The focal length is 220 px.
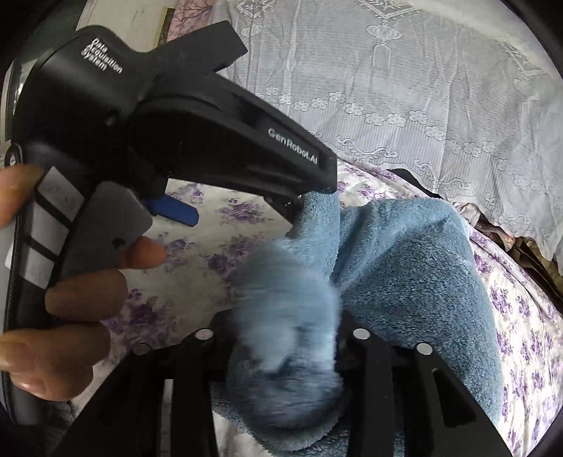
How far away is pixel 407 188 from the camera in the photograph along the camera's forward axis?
42.4cm

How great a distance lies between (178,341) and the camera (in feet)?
0.359

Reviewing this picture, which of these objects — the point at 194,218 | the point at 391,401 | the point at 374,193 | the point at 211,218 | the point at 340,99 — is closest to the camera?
the point at 391,401

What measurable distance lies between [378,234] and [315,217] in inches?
2.00

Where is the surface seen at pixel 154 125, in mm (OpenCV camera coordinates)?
(-38, -33, 49)

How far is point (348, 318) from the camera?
9.0 cm

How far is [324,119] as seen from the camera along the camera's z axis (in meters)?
0.561

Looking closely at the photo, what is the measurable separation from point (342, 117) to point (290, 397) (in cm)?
63.9

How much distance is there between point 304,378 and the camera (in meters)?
0.060

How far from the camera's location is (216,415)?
0.271 ft

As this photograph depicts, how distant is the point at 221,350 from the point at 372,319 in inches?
3.21

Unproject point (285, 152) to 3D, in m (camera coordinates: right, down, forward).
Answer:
(0.001, -0.032, 0.075)

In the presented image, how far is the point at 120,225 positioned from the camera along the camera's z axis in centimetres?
6.9

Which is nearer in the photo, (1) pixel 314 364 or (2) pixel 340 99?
(1) pixel 314 364

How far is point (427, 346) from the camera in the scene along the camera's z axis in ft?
0.214

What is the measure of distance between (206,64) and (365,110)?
0.565 m

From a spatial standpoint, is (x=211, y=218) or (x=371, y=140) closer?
(x=211, y=218)
